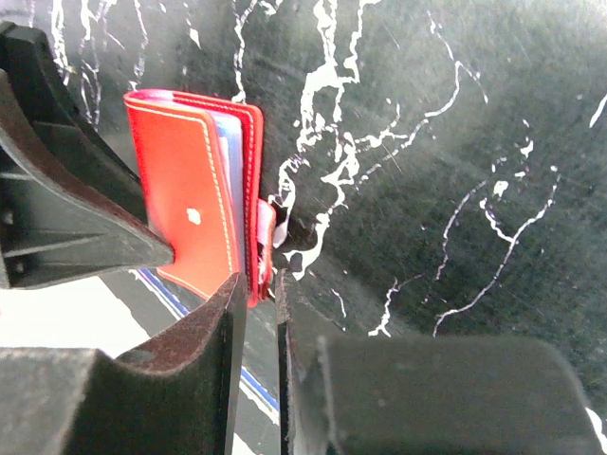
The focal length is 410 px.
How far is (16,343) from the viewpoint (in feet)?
1.871

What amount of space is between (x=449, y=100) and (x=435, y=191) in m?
0.030

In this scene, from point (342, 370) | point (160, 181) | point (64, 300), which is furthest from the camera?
point (64, 300)

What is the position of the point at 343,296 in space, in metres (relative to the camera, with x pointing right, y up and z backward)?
(0.017, -0.030, -0.180)

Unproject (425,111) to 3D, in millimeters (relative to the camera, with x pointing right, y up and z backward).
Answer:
(39, 38, -136)

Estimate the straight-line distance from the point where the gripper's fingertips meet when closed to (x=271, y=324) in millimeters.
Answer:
78

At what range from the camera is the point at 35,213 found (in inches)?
6.99

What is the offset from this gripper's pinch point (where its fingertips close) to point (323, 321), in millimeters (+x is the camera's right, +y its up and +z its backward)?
(21, -3, 52)

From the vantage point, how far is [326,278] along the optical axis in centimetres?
18.3

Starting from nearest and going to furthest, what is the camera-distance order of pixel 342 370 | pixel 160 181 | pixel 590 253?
pixel 342 370 → pixel 590 253 → pixel 160 181

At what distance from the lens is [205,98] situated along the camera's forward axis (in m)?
0.190

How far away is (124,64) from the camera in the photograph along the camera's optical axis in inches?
8.87

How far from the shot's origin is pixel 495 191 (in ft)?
0.428

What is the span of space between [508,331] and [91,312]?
0.354 m

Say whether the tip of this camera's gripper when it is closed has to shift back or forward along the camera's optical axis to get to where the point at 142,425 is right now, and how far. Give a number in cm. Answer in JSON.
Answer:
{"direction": "back", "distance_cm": 10.0}

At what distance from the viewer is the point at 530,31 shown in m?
0.113

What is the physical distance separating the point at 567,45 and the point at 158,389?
0.407 ft

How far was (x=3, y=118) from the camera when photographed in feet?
0.467

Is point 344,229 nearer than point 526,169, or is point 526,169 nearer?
point 526,169

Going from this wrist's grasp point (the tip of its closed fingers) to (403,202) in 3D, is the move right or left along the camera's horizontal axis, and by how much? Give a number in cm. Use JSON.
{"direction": "right", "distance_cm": 5.2}

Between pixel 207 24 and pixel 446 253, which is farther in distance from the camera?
pixel 207 24

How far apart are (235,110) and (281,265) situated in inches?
2.94

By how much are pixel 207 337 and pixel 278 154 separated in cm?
11.0

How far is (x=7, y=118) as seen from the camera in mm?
144

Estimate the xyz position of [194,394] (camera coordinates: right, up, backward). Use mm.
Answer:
(-17, -26, -62)

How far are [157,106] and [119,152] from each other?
100mm
